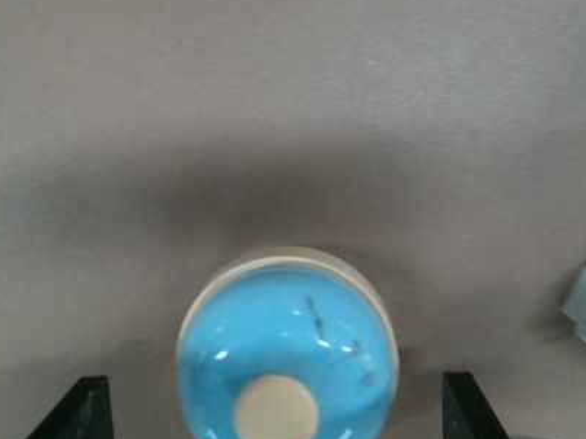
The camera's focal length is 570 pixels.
Q1. Distance from camera to the surface at (225, 273) minus distance to the bell @ (289, 368): what is it?
A1. 25 millimeters

Q2. How much distance lies between the bell @ (289, 368) and the surface at (477, 3), point to point?
A2. 113 millimeters

Q3. Range to the surface at (477, 3)?
A3. 156 millimeters

Q4. How far away does the surface at (503, 56) sit from the point where this was shot?
A4. 158 millimeters

Q5. How far away does the surface at (153, 158) sit from the point where this was shot?
A5. 170 millimeters

Q6. Could you tell me how far apart the surface at (436, 381) and the surface at (503, 56) really are?
A6. 99 millimeters

